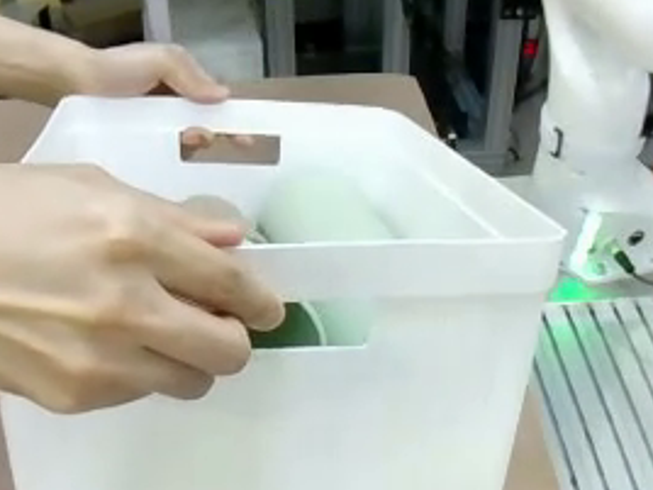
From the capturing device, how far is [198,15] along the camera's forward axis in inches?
83.45

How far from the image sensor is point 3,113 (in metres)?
1.038

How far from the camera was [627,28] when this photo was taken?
2.627 feet

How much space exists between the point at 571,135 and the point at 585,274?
6.62 inches

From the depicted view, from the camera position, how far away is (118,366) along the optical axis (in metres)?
0.272

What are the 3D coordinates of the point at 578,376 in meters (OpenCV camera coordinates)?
(0.268, 0.133, 0.902)

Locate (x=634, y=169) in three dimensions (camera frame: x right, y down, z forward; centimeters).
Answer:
(35.8, -9.4, 98.8)

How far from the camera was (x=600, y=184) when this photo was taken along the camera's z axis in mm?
965

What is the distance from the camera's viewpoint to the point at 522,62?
2.342 meters

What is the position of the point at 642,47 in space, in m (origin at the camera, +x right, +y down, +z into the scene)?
(0.304, -0.195, 0.805)

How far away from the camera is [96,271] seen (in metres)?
0.265

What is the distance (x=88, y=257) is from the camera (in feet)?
0.863

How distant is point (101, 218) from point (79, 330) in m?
0.035

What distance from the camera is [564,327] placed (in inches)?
37.76
